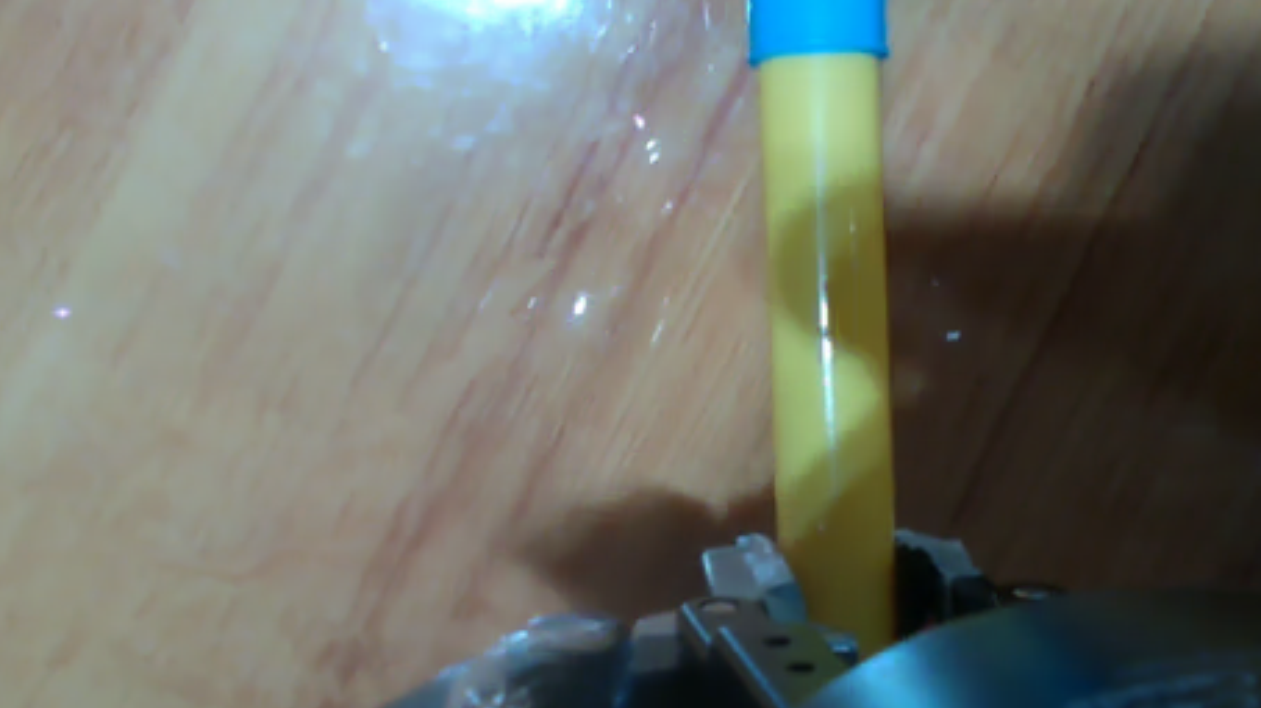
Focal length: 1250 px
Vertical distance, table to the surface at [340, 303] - 0.000m
